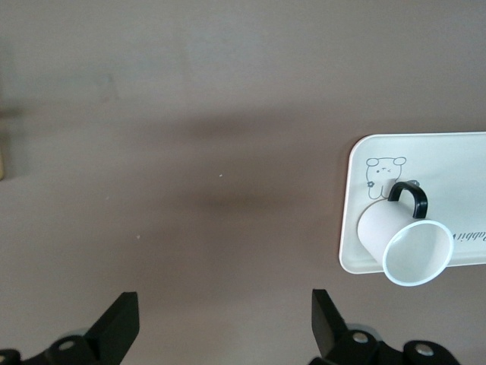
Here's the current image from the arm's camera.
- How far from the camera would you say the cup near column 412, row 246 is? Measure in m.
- 0.426 metres
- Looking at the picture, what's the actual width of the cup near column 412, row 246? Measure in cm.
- 8.1 centimetres
